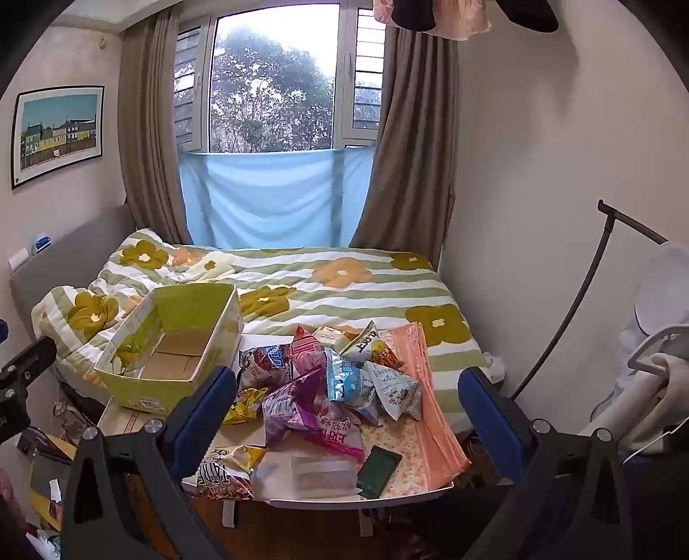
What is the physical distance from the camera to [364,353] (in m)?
0.49

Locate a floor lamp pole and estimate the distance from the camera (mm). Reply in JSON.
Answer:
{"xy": [572, 308], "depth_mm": 424}

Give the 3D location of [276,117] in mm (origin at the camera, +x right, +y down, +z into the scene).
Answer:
(-442, -1110, 1373)

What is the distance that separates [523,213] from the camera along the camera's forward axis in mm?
770

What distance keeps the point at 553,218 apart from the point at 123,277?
1.80m

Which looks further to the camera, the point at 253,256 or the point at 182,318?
the point at 253,256

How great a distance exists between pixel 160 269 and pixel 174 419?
56.39 inches

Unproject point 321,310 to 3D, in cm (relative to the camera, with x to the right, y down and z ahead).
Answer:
(-9.2, 6.8, 100.3)

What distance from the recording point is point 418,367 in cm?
49.2

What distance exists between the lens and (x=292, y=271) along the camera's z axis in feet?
4.15

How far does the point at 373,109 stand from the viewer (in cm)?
134.0

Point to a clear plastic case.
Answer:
(321, 474)

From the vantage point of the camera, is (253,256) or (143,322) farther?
(253,256)

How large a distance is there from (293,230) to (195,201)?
73.4 cm

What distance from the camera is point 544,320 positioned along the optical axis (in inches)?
26.62

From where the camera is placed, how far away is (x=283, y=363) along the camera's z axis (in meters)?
0.47

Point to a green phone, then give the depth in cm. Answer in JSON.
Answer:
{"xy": [379, 469], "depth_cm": 35.2}

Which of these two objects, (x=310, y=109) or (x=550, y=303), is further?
(x=310, y=109)

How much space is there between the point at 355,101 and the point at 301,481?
69.84 inches

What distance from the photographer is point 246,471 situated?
291 mm

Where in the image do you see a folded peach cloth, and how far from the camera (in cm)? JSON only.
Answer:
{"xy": [426, 396], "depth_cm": 41.5}
